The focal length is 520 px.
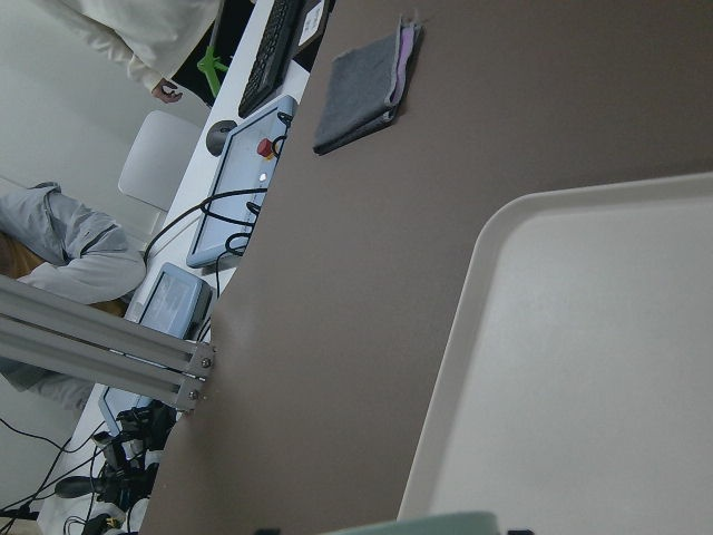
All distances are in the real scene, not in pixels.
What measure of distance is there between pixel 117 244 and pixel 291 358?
2.804ft

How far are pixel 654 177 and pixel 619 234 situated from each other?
35 mm

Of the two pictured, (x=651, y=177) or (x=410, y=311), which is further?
(x=410, y=311)

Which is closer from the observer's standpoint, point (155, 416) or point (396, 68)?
point (396, 68)

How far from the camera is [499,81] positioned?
39.5 centimetres

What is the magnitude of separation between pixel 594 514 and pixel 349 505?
15.8cm

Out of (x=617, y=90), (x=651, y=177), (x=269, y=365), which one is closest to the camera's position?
(x=651, y=177)

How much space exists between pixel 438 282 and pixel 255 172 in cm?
57.8

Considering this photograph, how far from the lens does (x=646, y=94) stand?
29.6cm

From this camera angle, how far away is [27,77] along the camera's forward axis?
6.792 feet

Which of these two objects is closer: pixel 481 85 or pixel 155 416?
pixel 481 85

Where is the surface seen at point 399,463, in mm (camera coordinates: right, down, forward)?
(26, 118, 318)

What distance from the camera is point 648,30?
0.313 meters

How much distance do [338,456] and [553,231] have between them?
20.5cm

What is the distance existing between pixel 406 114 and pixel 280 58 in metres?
0.666

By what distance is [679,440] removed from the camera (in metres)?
0.216

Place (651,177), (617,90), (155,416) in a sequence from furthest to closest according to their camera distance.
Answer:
(155,416), (617,90), (651,177)

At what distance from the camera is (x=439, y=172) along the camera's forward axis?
403mm

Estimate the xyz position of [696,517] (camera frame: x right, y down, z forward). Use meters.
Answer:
(0.132, 0.096, 0.200)

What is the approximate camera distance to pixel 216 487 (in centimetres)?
44.6

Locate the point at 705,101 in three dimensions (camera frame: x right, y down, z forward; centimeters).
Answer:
(18.1, -8.8, 26.8)

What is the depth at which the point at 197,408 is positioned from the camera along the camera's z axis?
1.717 ft

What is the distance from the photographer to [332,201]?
0.503 metres
